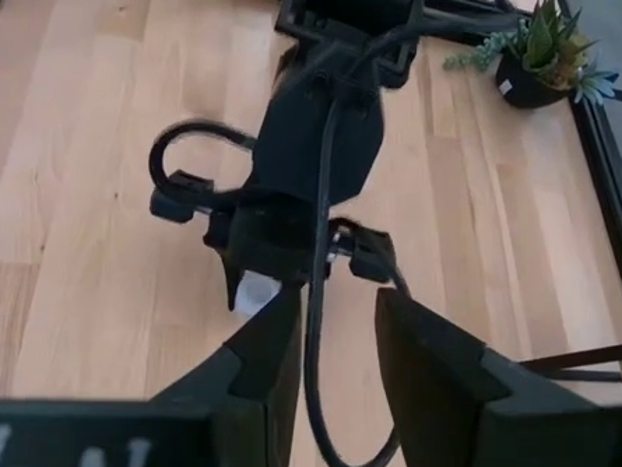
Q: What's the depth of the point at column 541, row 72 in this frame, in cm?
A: The point at column 541, row 72 sits about 55.4 centimeters away.
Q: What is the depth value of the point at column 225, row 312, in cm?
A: That's 39.5 centimeters.
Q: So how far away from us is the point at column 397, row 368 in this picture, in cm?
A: The camera is 9.1 centimeters from the point at column 397, row 368.
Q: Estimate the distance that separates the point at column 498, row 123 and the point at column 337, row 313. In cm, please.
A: Roughly 34.9 centimeters.
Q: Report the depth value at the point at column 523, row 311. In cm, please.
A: It's 48.7 centimeters away.
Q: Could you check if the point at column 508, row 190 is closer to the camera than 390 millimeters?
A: no
